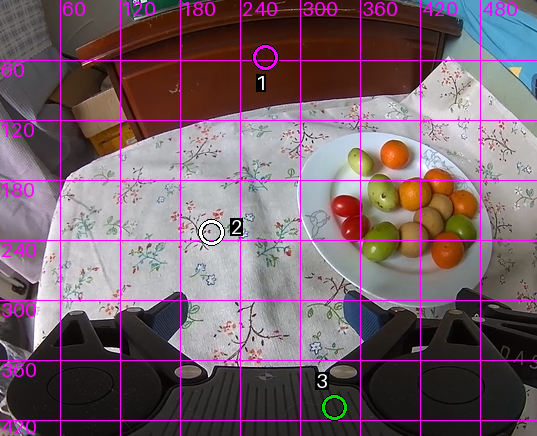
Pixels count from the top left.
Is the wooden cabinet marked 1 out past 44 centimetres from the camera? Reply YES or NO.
NO.
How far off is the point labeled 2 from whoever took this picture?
23.5 centimetres.
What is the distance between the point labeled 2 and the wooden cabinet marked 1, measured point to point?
21.0 centimetres.
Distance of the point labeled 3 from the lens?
4.6 centimetres.
